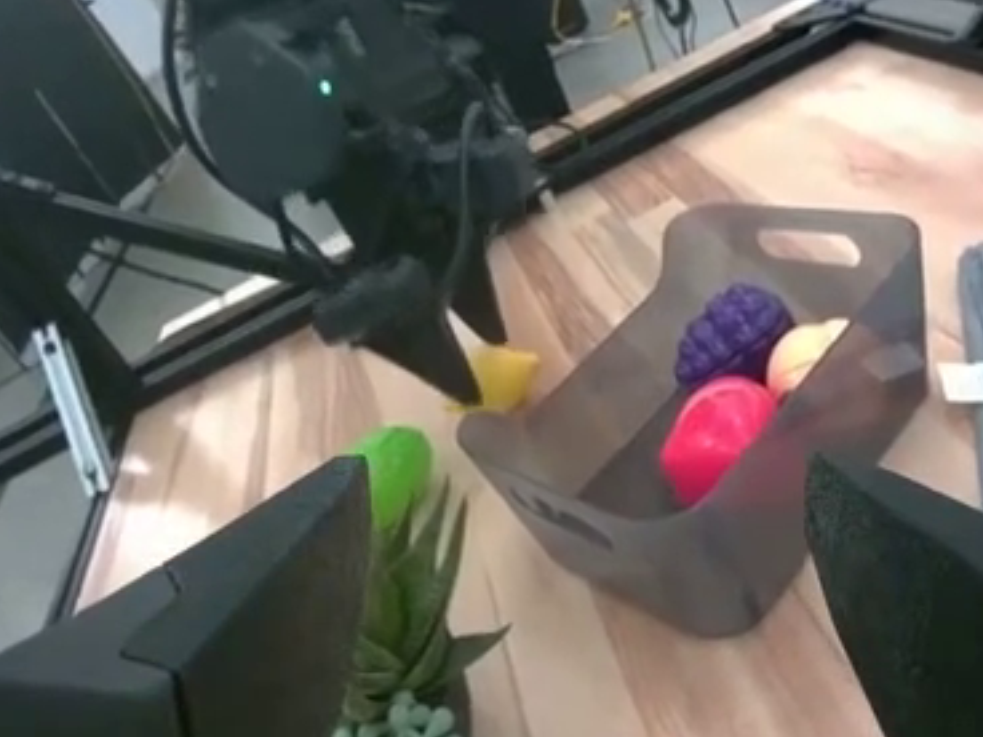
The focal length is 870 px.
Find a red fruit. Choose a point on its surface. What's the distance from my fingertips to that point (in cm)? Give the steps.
Where the fingertips would meet: at (592, 482), depth ≈ 10.9 cm
Red fruit: at (714, 436), depth ≈ 36.9 cm
Forward = object depth - fingertip depth = 36.9 - 10.9 = 26.0 cm
Right of the fingertips ≈ 7.7 cm
Down from the fingertips ≈ 2.5 cm
Distance = √(forward² + right² + down²) = √(26.0² + 7.7² + 2.5²) = 27.2 cm
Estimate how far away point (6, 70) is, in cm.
398.6
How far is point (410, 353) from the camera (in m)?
0.462
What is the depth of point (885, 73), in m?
0.681
